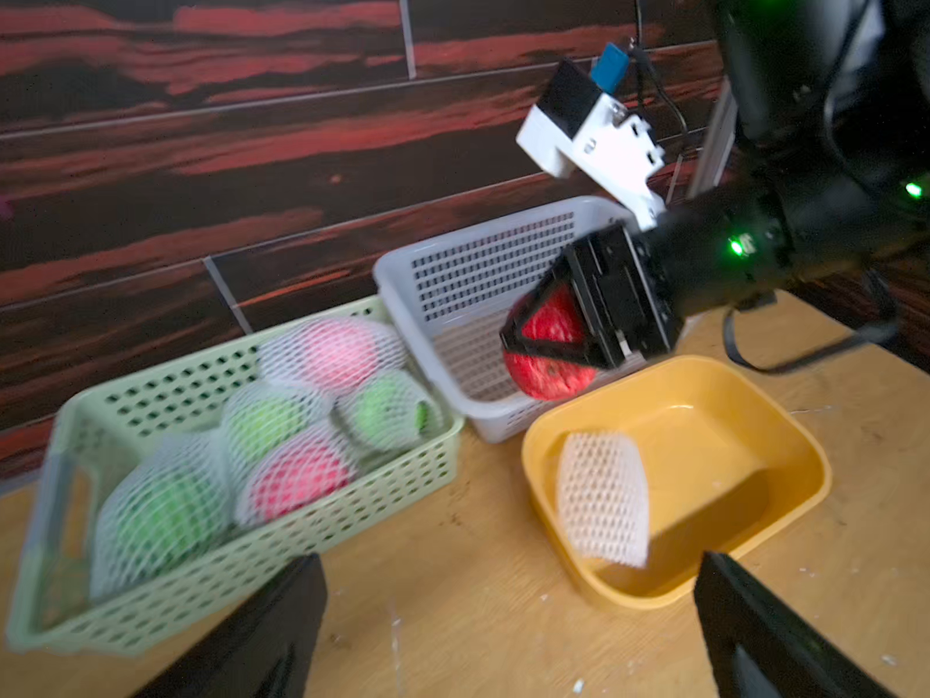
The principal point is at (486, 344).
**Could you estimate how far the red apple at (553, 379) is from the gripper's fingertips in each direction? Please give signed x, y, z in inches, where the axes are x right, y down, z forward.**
(1.2, -1.4, 5.2)

